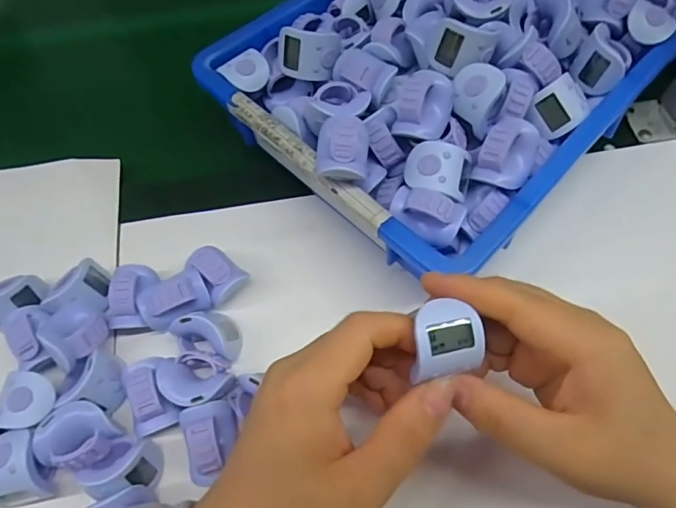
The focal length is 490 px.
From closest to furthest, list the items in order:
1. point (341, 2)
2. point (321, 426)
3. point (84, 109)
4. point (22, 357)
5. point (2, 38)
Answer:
point (321, 426) < point (22, 357) < point (341, 2) < point (2, 38) < point (84, 109)

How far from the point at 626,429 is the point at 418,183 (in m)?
0.158

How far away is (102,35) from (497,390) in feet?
4.900

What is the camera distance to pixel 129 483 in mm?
254

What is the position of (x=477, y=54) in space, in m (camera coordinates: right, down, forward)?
(0.084, -0.120, 0.293)

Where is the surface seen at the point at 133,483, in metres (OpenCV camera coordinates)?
(-0.108, 0.122, 0.258)

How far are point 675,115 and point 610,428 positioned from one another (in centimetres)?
29.1

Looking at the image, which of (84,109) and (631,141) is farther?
(84,109)

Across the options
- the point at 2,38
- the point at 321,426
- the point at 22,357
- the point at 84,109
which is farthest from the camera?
the point at 84,109

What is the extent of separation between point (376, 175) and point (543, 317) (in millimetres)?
142

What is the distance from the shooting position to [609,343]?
20.3 centimetres

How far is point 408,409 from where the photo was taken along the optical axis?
200mm

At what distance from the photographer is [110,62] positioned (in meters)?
1.392

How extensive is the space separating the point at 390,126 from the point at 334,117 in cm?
3.7

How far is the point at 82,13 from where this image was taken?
4.197ft

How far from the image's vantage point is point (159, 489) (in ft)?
0.896

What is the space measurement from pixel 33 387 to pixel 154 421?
68mm

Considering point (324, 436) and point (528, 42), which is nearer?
point (324, 436)

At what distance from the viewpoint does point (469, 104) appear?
0.290 meters

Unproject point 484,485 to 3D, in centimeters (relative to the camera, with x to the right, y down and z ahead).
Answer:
(8.0, 12.7, 26.8)

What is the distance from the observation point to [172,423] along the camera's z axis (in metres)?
0.278

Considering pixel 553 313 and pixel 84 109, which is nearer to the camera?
pixel 553 313

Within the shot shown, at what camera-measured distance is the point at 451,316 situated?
210 mm
